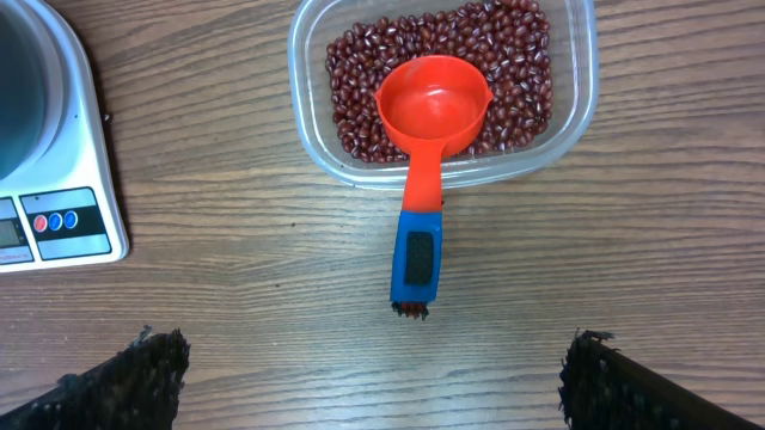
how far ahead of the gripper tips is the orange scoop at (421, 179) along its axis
12.0 cm
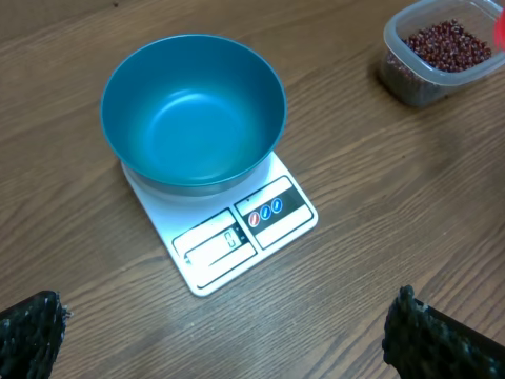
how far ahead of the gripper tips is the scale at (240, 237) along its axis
21.8 cm
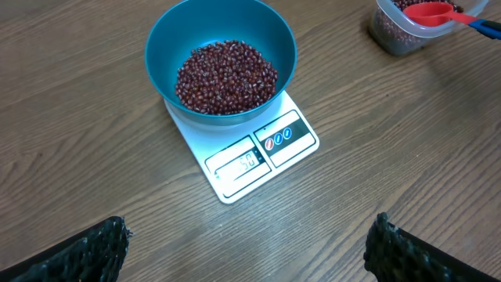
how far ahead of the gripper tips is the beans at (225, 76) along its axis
25.6 cm
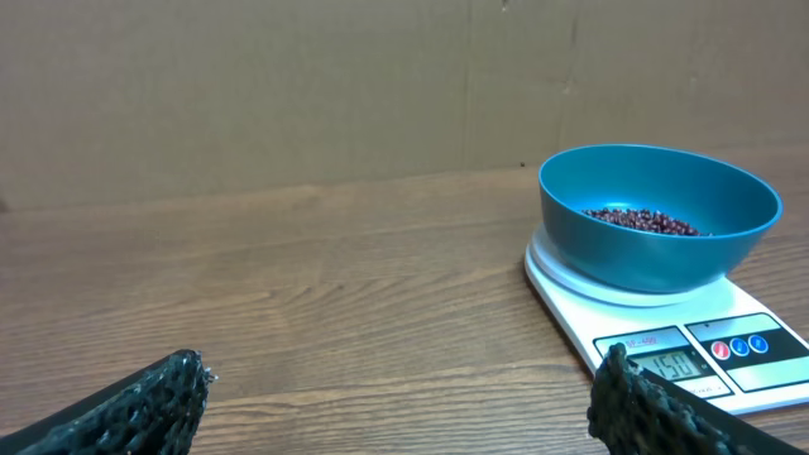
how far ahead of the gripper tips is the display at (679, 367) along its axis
13.5 cm
